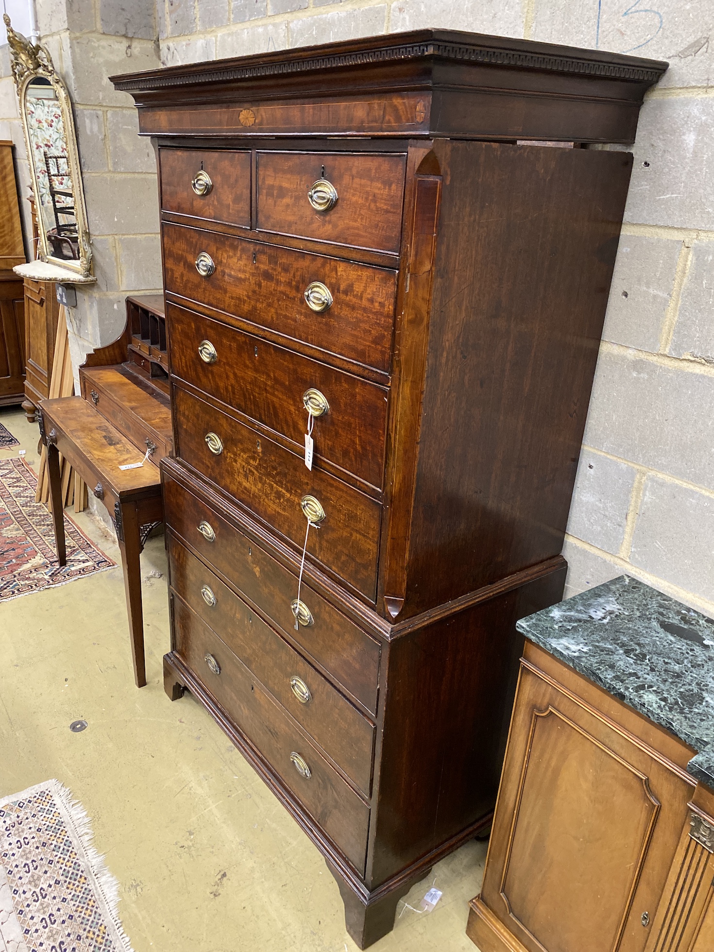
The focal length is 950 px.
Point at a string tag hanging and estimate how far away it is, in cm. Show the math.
Pixel: (309, 441)
Edges: (309, 412), (309, 468)
Span in pixels = 468 − 412 = 56 px
True span ≈ 12.4 cm
Distance from the camera = focal length × true span ÷ span in pixels = 950 × 12.4 ÷ 56 = 210.4 cm
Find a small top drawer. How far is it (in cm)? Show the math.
Pixel: (335, 200)
Edges: (259, 189), (400, 206)
Span in pixels = √((400 − 259)² + (206 − 189)²) = 142 px
True span ≈ 27.9 cm
Distance from the camera = focal length × true span ÷ span in pixels = 950 × 27.9 ÷ 142 = 186.7 cm
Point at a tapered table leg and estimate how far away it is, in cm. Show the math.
Pixel: (131, 581)
Edges: (124, 502), (141, 686)
Span in pixels = √((141 − 124)² + (686 − 502)²) = 185 px
True span ≈ 57.7 cm
Distance from the camera = focal length × true span ÷ span in pixels = 950 × 57.7 ÷ 185 = 296.3 cm
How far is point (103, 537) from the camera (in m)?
4.10
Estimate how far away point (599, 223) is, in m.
2.01
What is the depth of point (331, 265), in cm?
192.1
